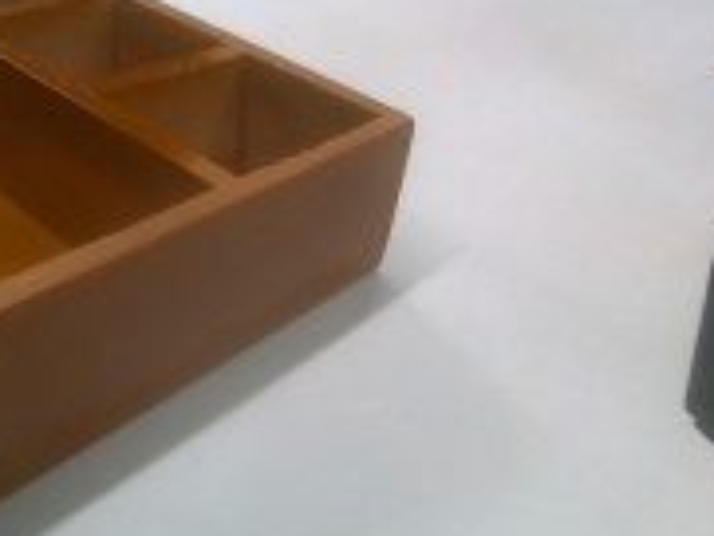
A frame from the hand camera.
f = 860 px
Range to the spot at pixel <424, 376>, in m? around 0.233 metres
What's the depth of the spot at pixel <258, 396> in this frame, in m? around 0.214 metres
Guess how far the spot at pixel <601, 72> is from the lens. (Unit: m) around 0.431 metres
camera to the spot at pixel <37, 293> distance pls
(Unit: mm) around 151 millimetres
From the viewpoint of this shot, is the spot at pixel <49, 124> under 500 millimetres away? yes
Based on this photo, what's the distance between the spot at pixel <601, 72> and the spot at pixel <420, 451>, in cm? around 27.8 centimetres
